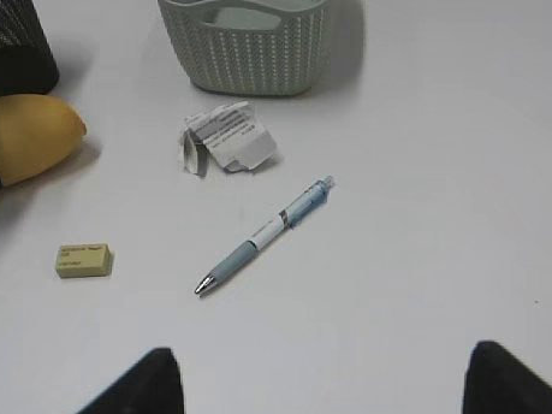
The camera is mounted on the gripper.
From the end effector's own viewpoint, up or down to point at the basket at [238, 47]? Up.
Is the basket at [238, 47] right of the gripper or left of it? That's left.
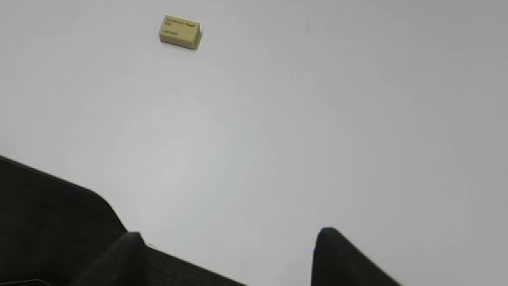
From the end effector's own viewpoint, up or down to point at the eraser? Up.
Is the eraser right of the gripper or left of it? That's left.
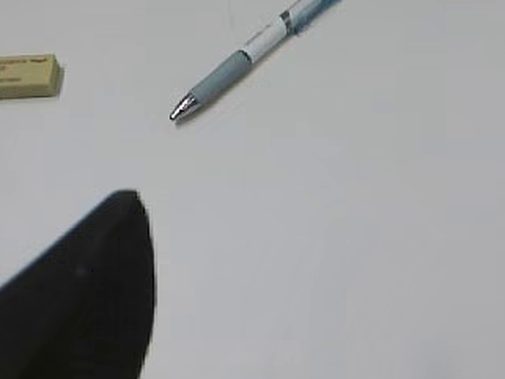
Is the eraser right of the gripper or left of it? That's left.
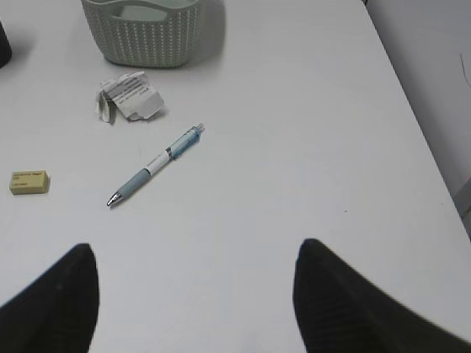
Is the basket at [136, 33] right of the gripper or left of it? That's left.
